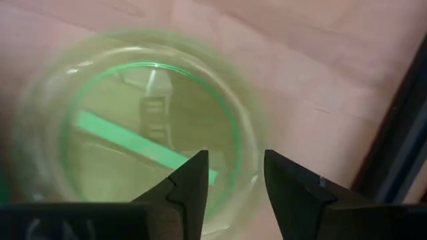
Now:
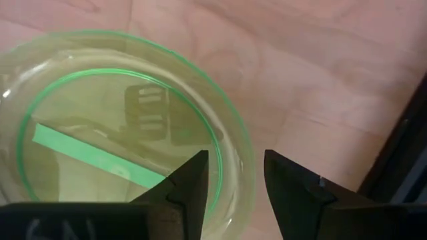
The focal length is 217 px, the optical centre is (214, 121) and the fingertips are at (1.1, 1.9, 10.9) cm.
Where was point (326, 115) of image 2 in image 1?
[328, 104]
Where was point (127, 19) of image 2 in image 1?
[167, 22]
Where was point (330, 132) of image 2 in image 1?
[332, 119]
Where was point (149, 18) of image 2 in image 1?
[184, 21]
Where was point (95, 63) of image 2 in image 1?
[135, 57]
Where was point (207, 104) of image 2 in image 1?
[232, 94]
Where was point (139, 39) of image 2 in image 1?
[175, 38]
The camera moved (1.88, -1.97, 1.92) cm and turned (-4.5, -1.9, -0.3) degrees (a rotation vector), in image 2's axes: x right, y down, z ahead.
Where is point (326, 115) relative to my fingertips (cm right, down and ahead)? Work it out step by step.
Match in image 1: (328, 104)
Lens distortion: small
Without the rotation = (328, 104) rotated by (4.5, 1.9, 0.3) degrees = (339, 87)
Disparity in y = 87 − 115 = -28 px
Pixels from centre = 87 − 121 = -34 px
Depth = (focal length × move down − pixels from centre × move ahead) / disparity = (217 × (-1.97) − (-34) × 1.92) / (-28) = (-427.49 − (-65.28)) / (-28) = -362.21 / (-28) = 12.9 cm
Right of the camera = (x − centre x) × depth / focal length = (326 − 214) × 12.9 / 217 = 6.7 cm
Down from the camera = (y − centre y) × depth / focal length = (115 − 121) × 12.9 / 217 = -0.4 cm
From the fingertips = (right, down, depth) − fingertips = (6.7, -0.4, 12.9) − (1.1, 1.9, 10.9) = (5.6, -2.3, 2.0) cm
Between the fingers? no
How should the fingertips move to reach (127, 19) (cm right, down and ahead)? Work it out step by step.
Match in image 1: (167, 22)
Lens distortion: small
Without the rotation = (167, 22) rotated by (4.5, 1.9, 0.3) degrees = (173, 1)
Disparity in x = 173 − 127 = 46 px
Pixels from centre = 173 − 214 = -41 px
Depth = (focal length × move right − pixels from centre × move ahead) / disparity = (217 × 1.88 − (-41) × 1.92) / 46 = (407.96 − (-78.72)) / 46 = 486.68 / 46 = 10.6 cm
Right of the camera = (x − centre x) × depth / focal length = (127 − 214) × 10.6 / 217 = -4.2 cm
Down from the camera = (y − centre y) × depth / focal length = (19 − 121) × 10.6 / 217 = -5.0 cm
From the fingertips = (right, down, depth) − fingertips = (-4.2, -5.0, 10.6) − (1.1, 1.9, 10.9) = (-5.3, -6.9, -0.3) cm
Between the fingers? no
